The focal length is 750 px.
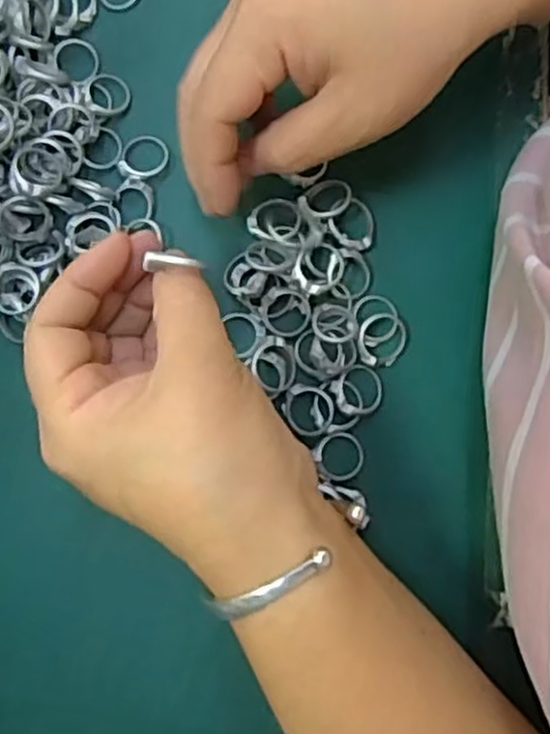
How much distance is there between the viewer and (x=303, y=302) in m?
0.31

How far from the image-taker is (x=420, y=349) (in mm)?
317

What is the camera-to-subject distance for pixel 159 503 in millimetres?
218

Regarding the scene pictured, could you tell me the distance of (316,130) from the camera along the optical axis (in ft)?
0.82

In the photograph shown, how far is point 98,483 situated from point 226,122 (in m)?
0.13

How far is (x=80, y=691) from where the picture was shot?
1.030 ft

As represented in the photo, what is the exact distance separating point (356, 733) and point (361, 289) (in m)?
0.16

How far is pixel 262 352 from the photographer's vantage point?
310mm

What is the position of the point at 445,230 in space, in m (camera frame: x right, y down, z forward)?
(0.073, -0.061, 0.319)

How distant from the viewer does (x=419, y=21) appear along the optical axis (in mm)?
231

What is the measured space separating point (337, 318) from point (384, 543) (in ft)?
0.30

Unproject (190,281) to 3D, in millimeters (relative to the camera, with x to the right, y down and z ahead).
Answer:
(-28, -29, 244)

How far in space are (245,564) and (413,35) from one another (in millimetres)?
172

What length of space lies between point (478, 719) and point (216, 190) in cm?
19.0

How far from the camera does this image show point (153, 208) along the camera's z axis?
316 millimetres

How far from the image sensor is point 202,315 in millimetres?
233

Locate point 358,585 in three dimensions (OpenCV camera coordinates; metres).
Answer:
(0.024, 0.063, 0.234)
